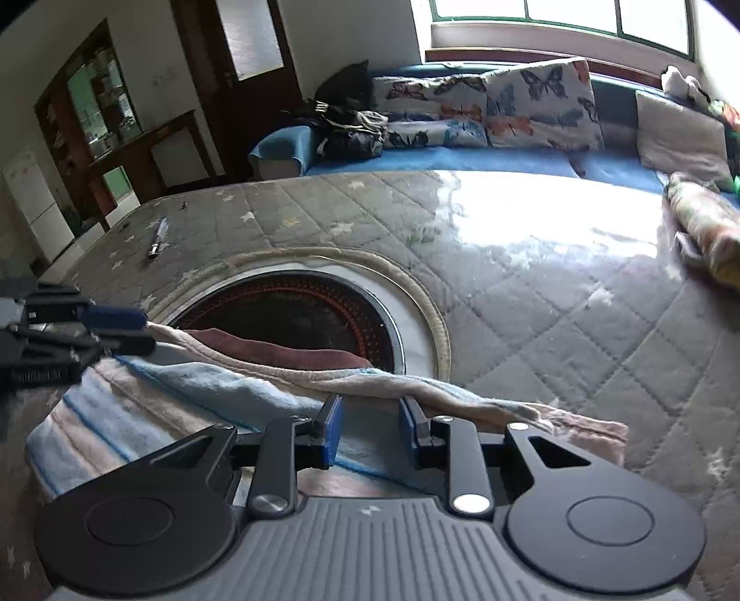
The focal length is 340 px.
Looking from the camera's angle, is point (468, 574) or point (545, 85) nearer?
point (468, 574)

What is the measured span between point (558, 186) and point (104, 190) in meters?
4.51

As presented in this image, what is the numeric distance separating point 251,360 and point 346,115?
1.45 meters

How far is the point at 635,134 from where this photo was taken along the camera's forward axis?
113.8 centimetres

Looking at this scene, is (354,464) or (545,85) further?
(545,85)

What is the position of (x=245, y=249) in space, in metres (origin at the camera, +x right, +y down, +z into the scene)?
(-0.136, -0.077, 0.352)

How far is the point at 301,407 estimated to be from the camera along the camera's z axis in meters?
0.18

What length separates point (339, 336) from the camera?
0.803 ft

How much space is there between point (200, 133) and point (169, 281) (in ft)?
8.50

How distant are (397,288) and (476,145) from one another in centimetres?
138.4

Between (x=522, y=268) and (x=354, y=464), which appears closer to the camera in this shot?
(x=354, y=464)

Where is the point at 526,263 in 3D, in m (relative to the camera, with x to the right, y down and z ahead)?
(0.127, -0.047, 0.256)

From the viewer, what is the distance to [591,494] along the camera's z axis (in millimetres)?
52

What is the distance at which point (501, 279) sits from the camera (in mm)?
248

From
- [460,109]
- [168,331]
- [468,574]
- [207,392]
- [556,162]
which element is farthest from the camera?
[460,109]

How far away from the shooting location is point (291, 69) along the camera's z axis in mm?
1675

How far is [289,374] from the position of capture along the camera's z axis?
206mm

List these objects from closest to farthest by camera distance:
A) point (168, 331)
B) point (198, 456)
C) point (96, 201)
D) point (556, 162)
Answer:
point (198, 456)
point (168, 331)
point (556, 162)
point (96, 201)

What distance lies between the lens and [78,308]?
0.18 meters

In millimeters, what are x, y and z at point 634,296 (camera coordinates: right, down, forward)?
(206, -19, 210)

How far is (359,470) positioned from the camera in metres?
0.15

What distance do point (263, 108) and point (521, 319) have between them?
2.58 m

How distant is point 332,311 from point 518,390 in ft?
0.49
